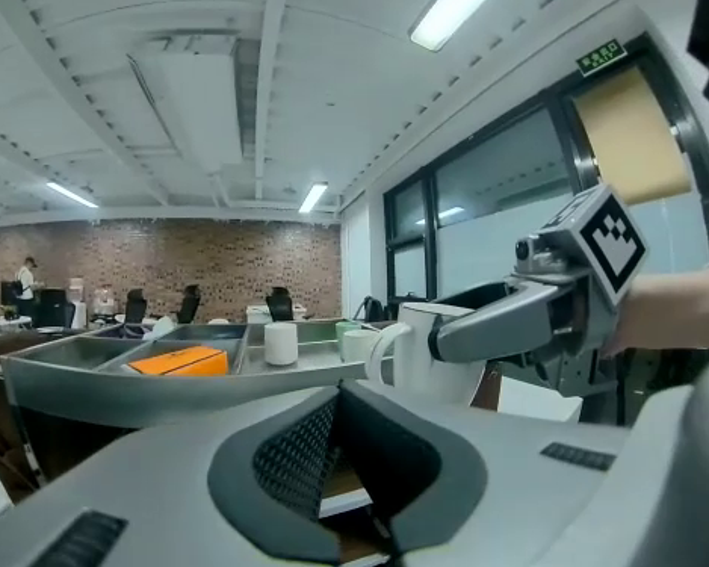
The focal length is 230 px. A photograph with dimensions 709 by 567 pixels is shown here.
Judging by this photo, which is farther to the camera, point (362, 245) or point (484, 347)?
point (362, 245)

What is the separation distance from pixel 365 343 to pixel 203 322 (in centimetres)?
419.9

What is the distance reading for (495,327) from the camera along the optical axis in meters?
0.11

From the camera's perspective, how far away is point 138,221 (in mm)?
3063

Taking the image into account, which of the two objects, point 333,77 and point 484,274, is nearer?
point 333,77

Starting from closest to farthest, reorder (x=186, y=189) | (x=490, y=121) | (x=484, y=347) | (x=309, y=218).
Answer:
(x=484, y=347) < (x=490, y=121) < (x=186, y=189) < (x=309, y=218)

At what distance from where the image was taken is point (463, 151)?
7.356ft

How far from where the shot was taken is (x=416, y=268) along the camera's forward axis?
307.3 centimetres

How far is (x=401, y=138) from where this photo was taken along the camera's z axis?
244.0 cm

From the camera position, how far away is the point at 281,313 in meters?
3.08

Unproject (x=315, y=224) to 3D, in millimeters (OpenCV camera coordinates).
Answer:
(-799, -1211, 4525)

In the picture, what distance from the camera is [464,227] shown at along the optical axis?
2.36m

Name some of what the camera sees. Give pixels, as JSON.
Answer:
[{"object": "held cup", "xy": [422, 343]}]

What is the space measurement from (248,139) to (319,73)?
49.32 inches

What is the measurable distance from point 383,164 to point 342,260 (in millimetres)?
2163

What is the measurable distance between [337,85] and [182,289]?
393.0cm

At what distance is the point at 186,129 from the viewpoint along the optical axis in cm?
145.8

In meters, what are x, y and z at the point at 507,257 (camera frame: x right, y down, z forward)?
(1.423, -0.228, 1.922)
